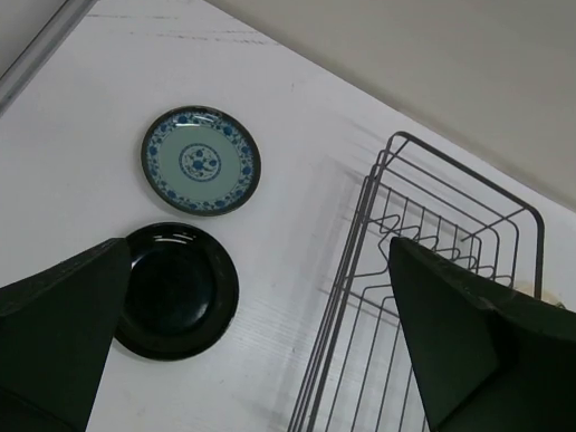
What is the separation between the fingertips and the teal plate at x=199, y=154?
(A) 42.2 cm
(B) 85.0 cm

(A) 42.2 cm

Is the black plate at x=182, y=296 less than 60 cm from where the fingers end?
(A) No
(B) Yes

(B) Yes

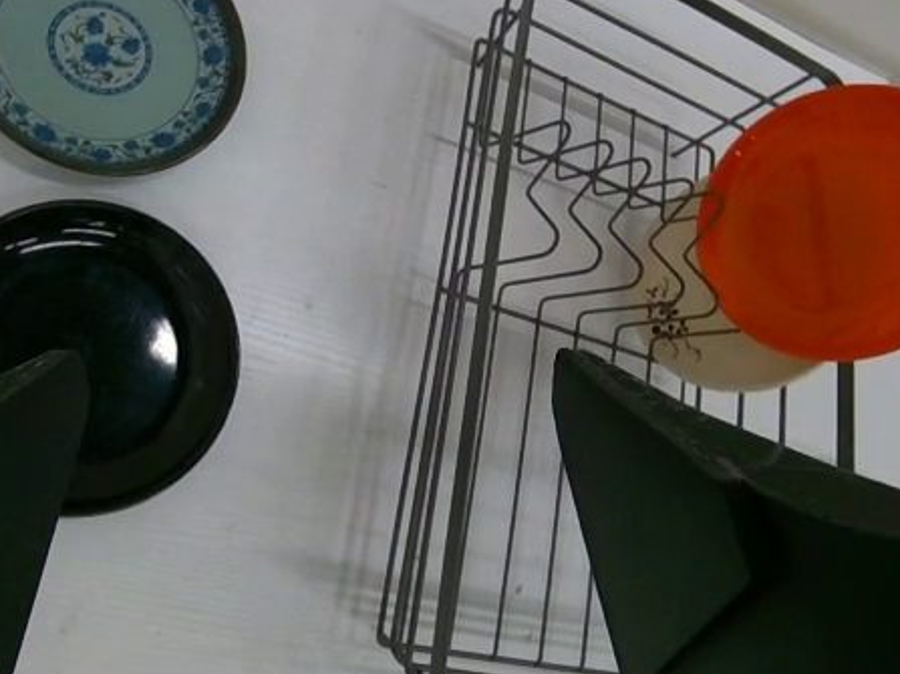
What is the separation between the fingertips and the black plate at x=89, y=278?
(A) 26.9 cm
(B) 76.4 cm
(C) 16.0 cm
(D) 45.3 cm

(A) 26.9 cm

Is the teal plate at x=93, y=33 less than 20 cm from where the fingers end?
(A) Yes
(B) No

(B) No

